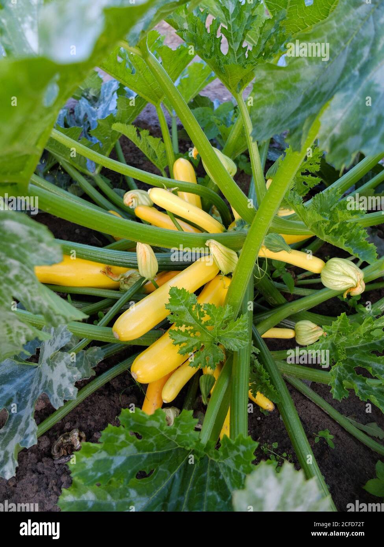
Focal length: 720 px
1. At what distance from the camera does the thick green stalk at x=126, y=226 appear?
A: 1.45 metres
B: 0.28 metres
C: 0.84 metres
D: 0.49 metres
C
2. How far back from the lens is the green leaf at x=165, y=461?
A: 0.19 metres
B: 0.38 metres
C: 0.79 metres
C
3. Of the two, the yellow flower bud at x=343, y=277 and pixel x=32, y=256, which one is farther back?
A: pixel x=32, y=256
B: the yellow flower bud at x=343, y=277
B
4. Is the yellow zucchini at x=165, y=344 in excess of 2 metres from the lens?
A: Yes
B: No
B
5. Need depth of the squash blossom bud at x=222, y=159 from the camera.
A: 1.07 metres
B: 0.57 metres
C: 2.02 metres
A
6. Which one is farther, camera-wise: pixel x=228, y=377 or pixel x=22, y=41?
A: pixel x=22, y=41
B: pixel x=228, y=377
B
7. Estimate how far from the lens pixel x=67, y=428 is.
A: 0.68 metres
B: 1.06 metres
B
